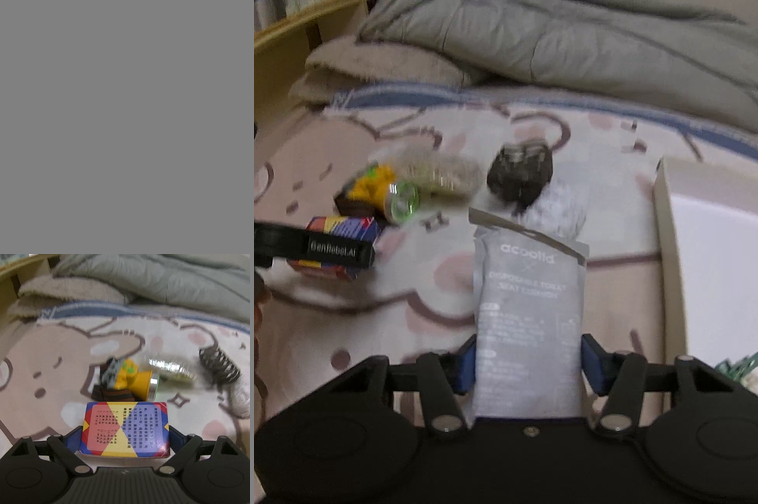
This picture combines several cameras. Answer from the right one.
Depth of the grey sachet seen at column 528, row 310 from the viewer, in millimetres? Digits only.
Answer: 127
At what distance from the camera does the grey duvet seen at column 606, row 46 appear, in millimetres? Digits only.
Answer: 451
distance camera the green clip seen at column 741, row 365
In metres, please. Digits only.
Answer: 0.146
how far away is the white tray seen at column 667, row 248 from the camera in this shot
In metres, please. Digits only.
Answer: 0.213
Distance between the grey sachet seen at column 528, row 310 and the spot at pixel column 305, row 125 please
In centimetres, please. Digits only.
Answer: 73.4
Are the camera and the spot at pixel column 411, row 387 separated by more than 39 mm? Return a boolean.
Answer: true
